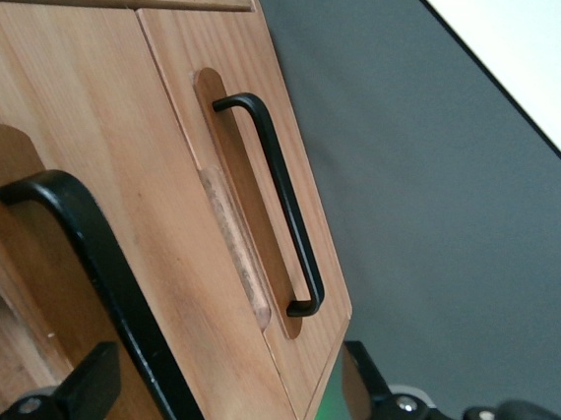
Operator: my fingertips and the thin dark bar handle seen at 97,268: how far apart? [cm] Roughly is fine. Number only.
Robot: 6
